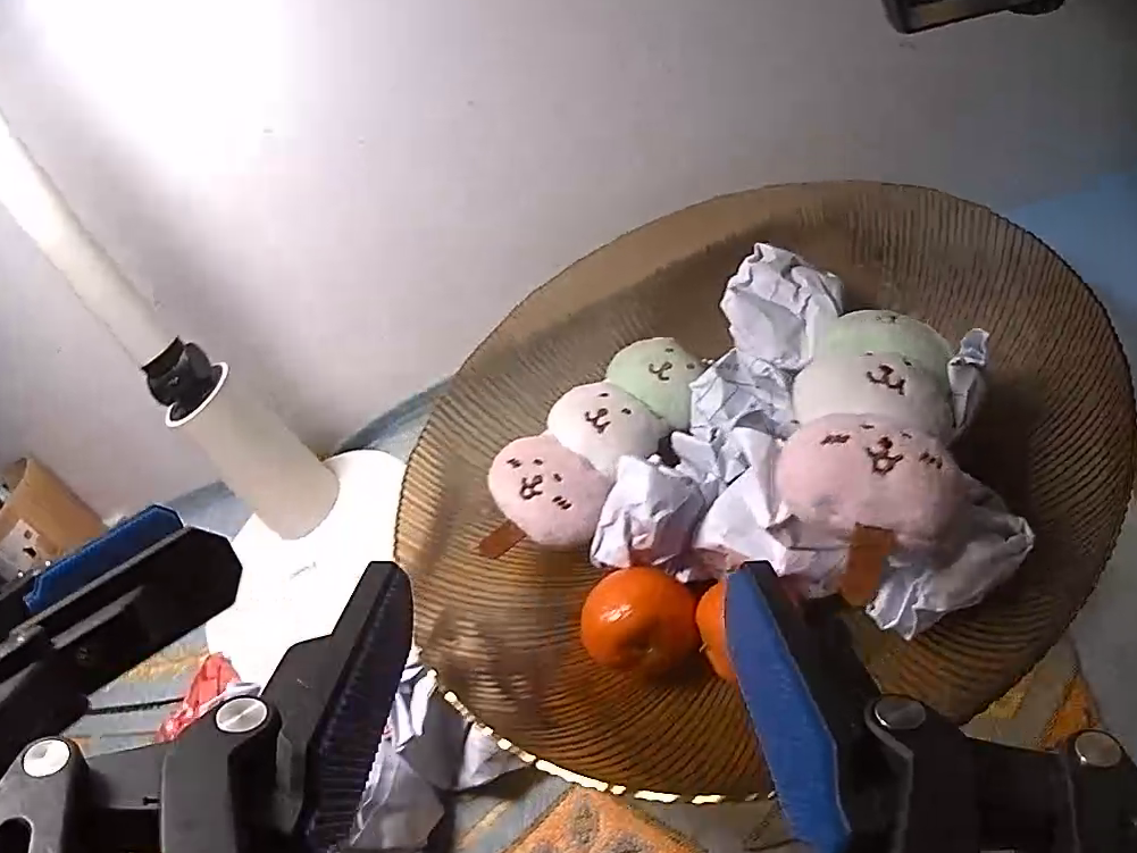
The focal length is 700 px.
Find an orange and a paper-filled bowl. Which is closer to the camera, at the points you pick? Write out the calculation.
Orange: pixel (640, 615), depth ≈ 22.6 cm
Paper-filled bowl: pixel (1050, 441), depth ≈ 18.8 cm
Compare the depths: 18.8 < 22.6
Closer to the camera: paper-filled bowl
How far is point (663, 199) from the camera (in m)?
0.347
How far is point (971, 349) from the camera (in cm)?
22.2
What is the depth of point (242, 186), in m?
0.331
